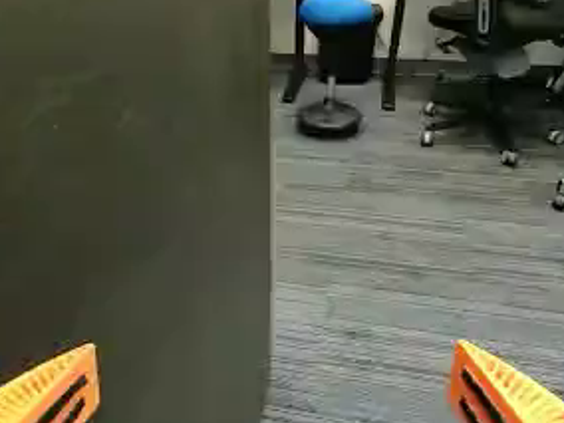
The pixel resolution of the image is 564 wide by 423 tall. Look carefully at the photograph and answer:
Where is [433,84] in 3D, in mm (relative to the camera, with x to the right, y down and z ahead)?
(900, -755, 2951)

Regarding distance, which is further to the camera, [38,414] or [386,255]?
[386,255]

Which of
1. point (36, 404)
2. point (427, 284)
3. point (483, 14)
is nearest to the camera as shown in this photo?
point (36, 404)

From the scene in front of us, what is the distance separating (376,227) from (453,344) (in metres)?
0.562

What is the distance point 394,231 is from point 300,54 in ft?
5.200

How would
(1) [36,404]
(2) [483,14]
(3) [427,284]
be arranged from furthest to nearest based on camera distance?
(2) [483,14]
(3) [427,284]
(1) [36,404]

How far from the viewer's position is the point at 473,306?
4.565 ft

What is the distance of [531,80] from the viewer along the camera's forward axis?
9.479 ft

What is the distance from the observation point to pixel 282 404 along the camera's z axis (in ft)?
3.637

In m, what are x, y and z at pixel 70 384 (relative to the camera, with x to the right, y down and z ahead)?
(-0.077, 0.062, 0.163)

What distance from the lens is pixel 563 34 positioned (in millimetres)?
2024

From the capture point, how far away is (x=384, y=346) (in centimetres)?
126.0

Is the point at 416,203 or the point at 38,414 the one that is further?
the point at 416,203

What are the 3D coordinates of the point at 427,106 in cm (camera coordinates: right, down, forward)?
(77.2, -55.7, 262.2)

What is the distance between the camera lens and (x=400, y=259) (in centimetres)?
157.5

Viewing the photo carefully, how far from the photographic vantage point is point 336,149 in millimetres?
2246

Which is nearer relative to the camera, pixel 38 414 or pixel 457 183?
pixel 38 414

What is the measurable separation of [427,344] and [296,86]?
1929mm

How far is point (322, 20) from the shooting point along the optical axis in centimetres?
202.8

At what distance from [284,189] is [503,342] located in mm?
989

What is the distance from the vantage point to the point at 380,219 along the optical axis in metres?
1.772

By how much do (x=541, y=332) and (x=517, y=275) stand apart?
24.4 centimetres

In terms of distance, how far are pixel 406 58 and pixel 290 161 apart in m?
1.350
